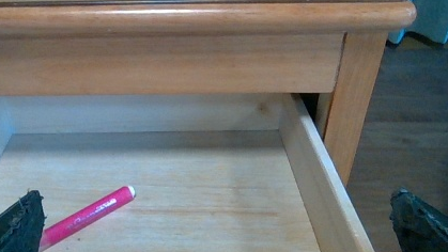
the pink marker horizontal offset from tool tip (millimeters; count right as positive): -80
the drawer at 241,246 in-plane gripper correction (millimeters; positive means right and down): (50, 232)
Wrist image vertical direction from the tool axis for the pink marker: down
